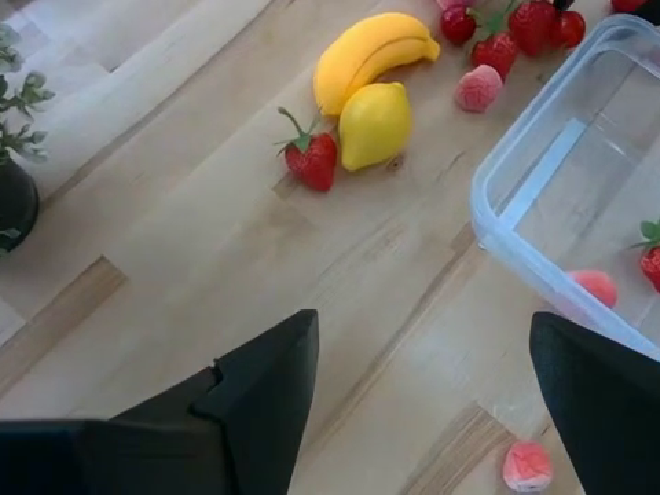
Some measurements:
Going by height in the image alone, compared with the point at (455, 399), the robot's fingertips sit higher.
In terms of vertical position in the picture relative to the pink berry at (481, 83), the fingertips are further down.
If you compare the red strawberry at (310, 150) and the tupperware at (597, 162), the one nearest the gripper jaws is the red strawberry.
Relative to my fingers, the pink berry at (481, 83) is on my right.
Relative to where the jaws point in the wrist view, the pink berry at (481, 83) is 60 mm up.
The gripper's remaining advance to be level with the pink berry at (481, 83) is 217 mm.
